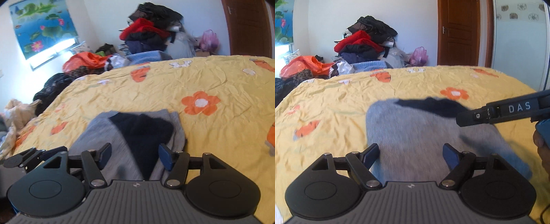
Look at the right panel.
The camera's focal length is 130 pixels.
Input: Is the distance from the camera to the surface at (454, 115) greater than the distance to the brown door @ (460, 32)?
Output: No.
Input: Is the distance from the camera to the surface at (433, 29) greater than the distance to the small grey knit garment @ (412, 134)?
Output: Yes.
Input: Is the distance from the camera to the pink bag @ (419, 56) greater than the distance to the surface at (337, 162)?
Output: Yes.
Input: Is the distance from the camera to the surface at (502, 34) greater than the distance to the yellow flowered bedspread @ (326, 107)?
Output: Yes.
